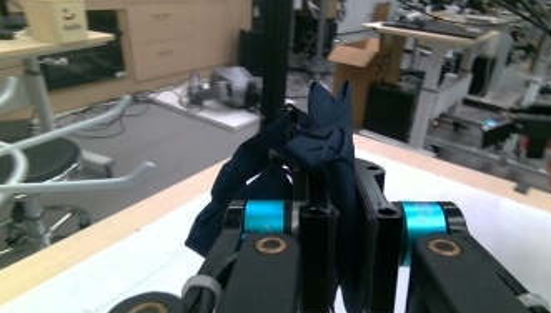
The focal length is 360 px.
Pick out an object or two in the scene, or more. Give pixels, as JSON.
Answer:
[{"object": "dark navy cloth bow tie", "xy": [313, 150]}]

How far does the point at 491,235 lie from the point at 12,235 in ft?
4.853

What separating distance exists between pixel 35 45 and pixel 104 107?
1.400m

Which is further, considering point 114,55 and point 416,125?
point 114,55

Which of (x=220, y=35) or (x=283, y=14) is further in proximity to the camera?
(x=220, y=35)

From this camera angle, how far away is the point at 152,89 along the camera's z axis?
2985 mm

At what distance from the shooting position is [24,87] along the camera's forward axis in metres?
1.703

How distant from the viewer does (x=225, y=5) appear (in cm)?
331.0

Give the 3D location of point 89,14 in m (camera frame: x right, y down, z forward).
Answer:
(-1.198, -0.917, 2.445)

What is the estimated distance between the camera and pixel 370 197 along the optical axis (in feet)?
0.289

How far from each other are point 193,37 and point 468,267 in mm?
3335

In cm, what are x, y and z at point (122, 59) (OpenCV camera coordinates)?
(-112.7, -71.9, 277.9)

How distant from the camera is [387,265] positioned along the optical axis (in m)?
0.081

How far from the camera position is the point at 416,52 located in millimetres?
4341

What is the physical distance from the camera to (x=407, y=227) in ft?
0.267

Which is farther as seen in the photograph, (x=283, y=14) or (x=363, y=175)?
(x=283, y=14)

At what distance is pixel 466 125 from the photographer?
8.410 ft

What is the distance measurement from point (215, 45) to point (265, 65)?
6.443 ft
